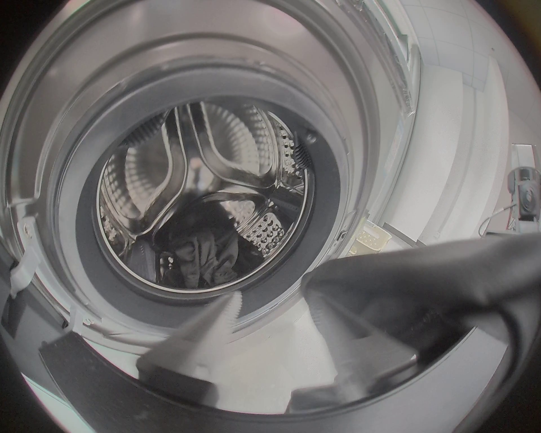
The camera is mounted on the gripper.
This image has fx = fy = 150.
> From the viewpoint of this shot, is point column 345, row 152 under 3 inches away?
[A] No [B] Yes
[A]
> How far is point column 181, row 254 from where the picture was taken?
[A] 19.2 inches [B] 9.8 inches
[B]
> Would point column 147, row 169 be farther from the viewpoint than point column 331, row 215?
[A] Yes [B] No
[A]
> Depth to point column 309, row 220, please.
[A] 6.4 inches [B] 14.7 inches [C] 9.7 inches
[C]
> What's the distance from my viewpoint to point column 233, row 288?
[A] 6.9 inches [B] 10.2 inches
[B]
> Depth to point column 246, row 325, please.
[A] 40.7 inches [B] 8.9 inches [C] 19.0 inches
[B]
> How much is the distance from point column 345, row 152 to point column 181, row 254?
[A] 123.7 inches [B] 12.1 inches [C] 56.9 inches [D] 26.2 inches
[B]
